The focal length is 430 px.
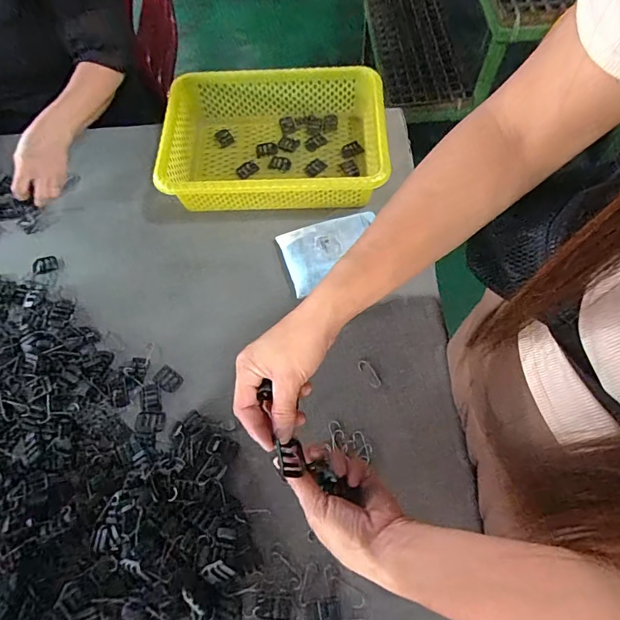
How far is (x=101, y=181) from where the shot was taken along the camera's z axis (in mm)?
756

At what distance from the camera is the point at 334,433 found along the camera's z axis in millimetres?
559

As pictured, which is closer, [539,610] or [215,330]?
[539,610]

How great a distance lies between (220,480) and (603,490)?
0.41m

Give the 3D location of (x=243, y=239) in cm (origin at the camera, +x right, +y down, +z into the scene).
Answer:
(-10.7, -11.3, 68.8)

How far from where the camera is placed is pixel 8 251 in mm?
698

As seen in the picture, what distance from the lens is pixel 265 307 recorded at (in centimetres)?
63.5

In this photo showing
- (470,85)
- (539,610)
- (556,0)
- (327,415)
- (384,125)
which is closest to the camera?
(539,610)

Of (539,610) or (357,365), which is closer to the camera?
(539,610)

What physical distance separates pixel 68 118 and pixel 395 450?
72.1 cm

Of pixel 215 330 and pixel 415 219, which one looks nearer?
pixel 415 219

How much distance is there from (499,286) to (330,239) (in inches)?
13.31

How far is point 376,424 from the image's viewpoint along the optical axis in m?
0.57

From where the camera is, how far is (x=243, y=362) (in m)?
0.36

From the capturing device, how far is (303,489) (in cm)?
34.9

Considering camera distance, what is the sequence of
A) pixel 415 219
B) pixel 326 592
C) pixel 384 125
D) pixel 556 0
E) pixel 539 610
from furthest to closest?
pixel 556 0, pixel 384 125, pixel 326 592, pixel 415 219, pixel 539 610

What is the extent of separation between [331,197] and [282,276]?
149 millimetres

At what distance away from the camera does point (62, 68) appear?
3.056 ft

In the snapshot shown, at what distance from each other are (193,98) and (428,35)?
4.271 ft

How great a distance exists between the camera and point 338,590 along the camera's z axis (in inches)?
19.20

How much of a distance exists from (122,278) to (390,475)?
48.6 cm

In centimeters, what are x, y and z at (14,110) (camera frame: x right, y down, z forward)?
(-65.9, -44.6, 95.9)

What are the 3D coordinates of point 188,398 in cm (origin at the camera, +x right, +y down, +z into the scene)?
(-16.6, 12.1, 58.6)
